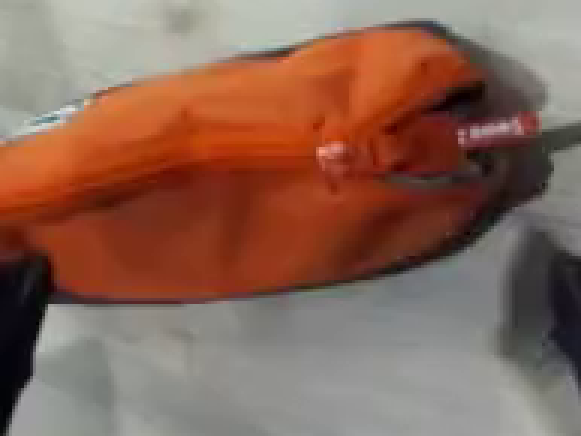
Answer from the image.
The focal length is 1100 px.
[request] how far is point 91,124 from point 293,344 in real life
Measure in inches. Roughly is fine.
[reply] 5
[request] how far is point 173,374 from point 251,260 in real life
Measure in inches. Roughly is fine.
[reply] 4
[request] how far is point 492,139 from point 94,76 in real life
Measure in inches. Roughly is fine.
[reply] 8
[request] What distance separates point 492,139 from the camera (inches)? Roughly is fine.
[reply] 14
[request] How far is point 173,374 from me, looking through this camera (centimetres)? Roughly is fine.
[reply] 46
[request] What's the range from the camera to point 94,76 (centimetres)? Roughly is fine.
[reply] 47
